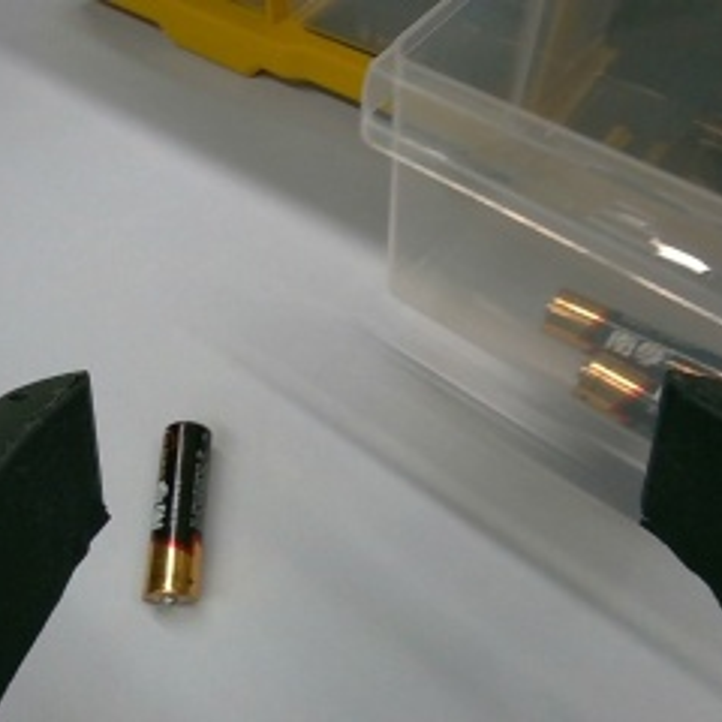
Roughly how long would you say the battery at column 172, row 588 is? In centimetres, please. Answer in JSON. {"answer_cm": 5.1}
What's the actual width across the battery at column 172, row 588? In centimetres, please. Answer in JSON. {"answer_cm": 1.3}
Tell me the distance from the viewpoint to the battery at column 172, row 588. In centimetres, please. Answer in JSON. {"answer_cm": 16.8}
